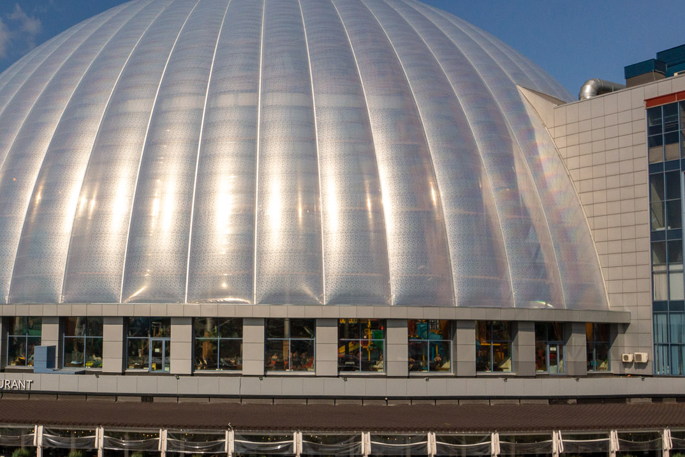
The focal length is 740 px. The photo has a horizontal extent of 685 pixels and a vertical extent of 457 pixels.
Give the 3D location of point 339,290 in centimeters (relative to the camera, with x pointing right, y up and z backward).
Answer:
(-24, -335, -4021)

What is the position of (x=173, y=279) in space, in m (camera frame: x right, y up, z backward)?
(-9.33, -2.82, -39.73)

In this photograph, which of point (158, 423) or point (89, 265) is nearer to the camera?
point (158, 423)

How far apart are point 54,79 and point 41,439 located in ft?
89.5

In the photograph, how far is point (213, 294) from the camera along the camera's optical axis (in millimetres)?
39457

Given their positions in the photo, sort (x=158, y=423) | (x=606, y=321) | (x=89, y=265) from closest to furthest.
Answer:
(x=158, y=423), (x=89, y=265), (x=606, y=321)

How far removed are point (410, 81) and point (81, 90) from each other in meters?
21.8

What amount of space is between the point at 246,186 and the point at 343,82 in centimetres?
1030

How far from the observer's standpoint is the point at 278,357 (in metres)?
39.6

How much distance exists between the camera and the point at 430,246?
42516 mm

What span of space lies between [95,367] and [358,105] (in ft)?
72.9

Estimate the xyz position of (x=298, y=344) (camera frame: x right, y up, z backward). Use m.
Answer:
(-2.42, -6.29, -39.79)

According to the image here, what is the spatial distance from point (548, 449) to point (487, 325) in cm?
771

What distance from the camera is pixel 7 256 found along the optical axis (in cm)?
4200

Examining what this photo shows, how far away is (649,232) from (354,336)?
22.3 m

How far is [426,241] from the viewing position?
4256 cm

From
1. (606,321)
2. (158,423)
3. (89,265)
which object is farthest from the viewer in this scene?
(606,321)

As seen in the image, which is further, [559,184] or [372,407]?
[559,184]

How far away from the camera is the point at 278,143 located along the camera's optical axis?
143 feet

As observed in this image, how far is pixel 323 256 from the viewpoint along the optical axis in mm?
40738

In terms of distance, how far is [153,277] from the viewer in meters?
39.8

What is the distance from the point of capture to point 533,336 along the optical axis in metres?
44.0
